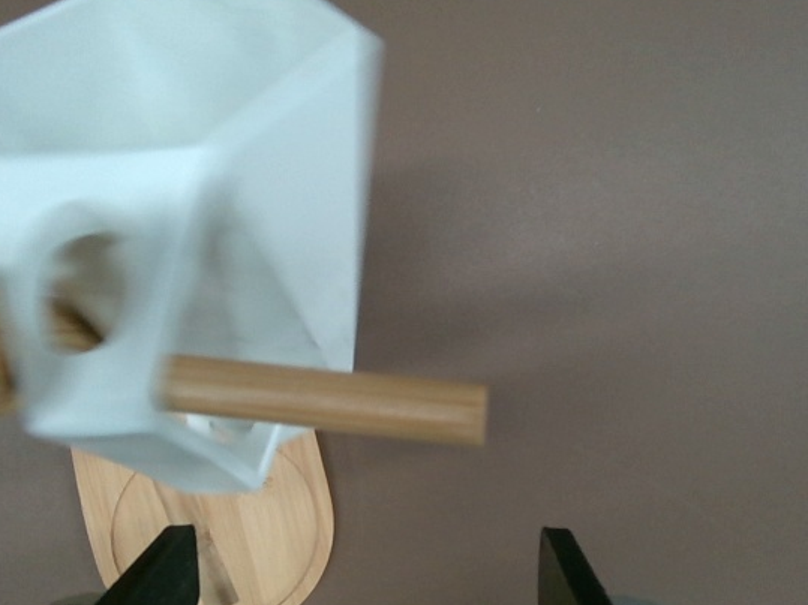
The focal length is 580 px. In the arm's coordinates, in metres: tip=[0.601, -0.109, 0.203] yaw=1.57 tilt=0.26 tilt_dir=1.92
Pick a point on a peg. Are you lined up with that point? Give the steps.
Peg: at (324, 403)
Where the gripper would land: (312, 446)
Offset right in the image ~ -0.019 m (as if seen from straight overhead; perspective puts the point's pixel right of the landing spot)
Offset up in the image ~ 0.053 m
Image right, in the arm's axes = (cos(yaw), sin(yaw)) = (cos(1.57), sin(1.57)) = (0.001, 1.000)
Image up, in the arm's axes = (-sin(yaw), cos(yaw)) = (-1.000, 0.001)
Move = offset right * image right + offset up * image up = -0.019 * (0.001, 1.000) + 0.053 * (-1.000, 0.001) = (-0.053, -0.019) m
New position = tip + move = (0.601, -0.109) + (-0.053, -0.019) = (0.548, -0.128) m
Length of the move = sqrt((-0.053)**2 + (-0.019)**2) = 0.056 m
Lined up (within 0.02 m)? 0.056 >= 0.02, so no
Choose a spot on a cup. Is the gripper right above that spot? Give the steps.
Cup: at (174, 201)
Where the gripper would land: (312, 446)
Offset right in the image ~ -0.044 m
Offset up in the image ~ 0.090 m
Image right, in the arm's axes = (cos(yaw), sin(yaw)) = (cos(1.57), sin(1.57)) = (0.001, 1.000)
Image up, in the arm's axes = (-sin(yaw), cos(yaw)) = (-1.000, 0.001)
Move = offset right * image right + offset up * image up = -0.044 * (0.001, 1.000) + 0.090 * (-1.000, 0.001) = (-0.090, -0.044) m
New position = tip + move = (0.601, -0.109) + (-0.090, -0.044) = (0.511, -0.153) m
Length of the move = sqrt((-0.090)**2 + (-0.044)**2) = 0.100 m
Lined up (within 0.02 m)? 0.100 >= 0.02, so no
